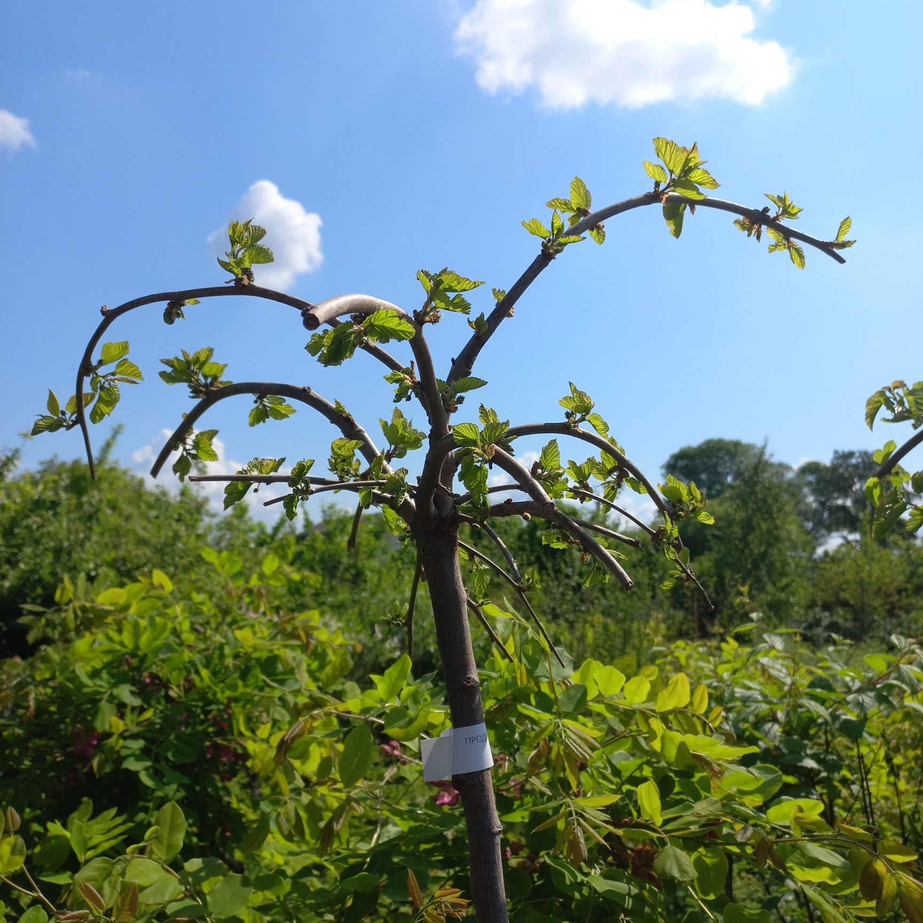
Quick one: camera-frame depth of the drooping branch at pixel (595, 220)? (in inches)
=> 33.4
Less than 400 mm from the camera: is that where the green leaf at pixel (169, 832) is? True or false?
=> False.
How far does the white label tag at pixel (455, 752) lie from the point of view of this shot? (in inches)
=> 32.0
